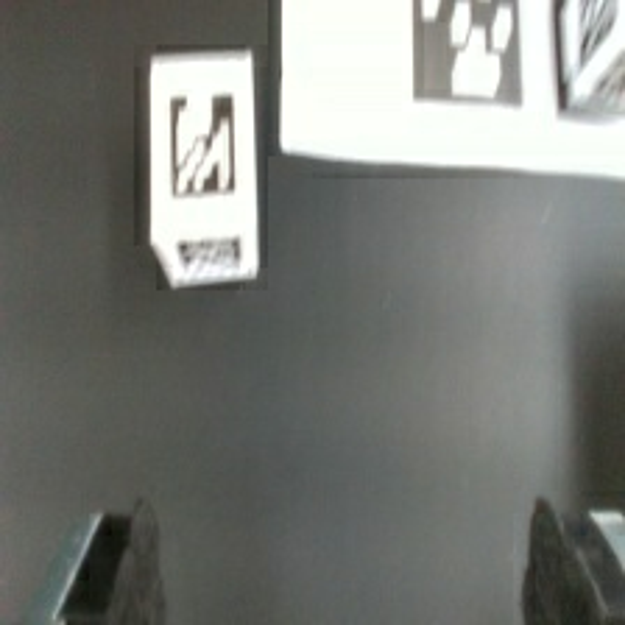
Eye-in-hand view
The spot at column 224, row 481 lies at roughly 6.0 in from the camera.
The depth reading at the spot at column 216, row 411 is 6.2 in.
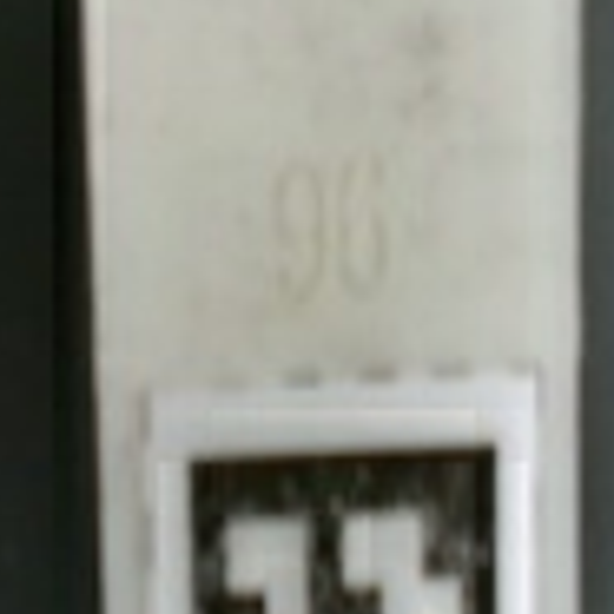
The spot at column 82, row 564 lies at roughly 4.4 in from the camera.
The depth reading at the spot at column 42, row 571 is 4.4 in.
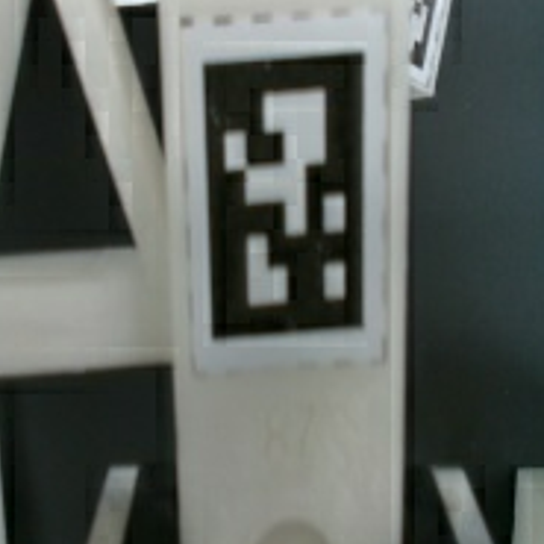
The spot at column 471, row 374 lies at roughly 8.6 in from the camera.
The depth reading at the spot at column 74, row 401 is 7.8 in.
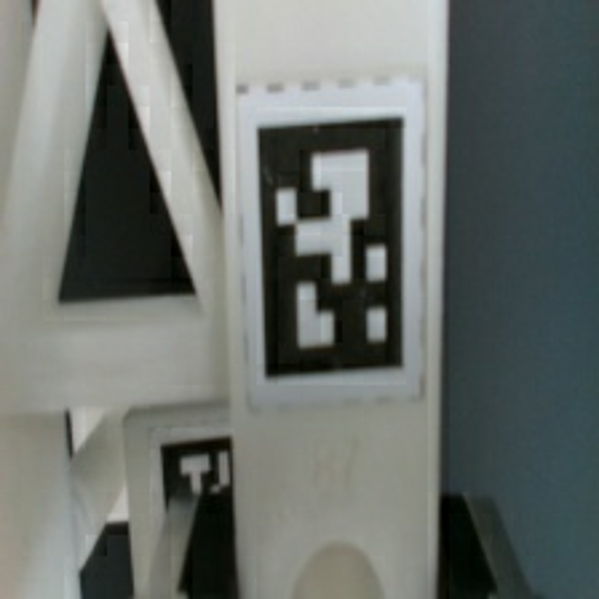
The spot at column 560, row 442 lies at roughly 8.5 in from the camera.
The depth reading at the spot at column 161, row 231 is 8.0 in.
